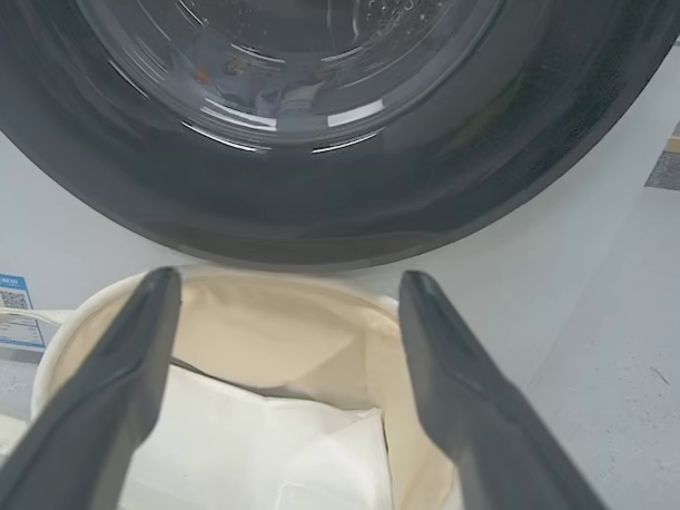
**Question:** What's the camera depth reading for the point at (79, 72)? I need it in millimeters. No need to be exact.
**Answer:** About 372 mm.

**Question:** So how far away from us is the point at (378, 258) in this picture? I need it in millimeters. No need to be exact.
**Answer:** I'd estimate 425 mm.

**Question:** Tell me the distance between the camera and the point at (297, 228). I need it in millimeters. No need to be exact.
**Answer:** Looks like 416 mm.

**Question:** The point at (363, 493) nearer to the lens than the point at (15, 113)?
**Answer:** No.

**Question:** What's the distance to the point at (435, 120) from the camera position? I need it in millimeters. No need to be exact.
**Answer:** 378 mm, roughly.

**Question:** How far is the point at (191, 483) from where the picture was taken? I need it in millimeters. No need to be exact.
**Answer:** About 451 mm from the camera.

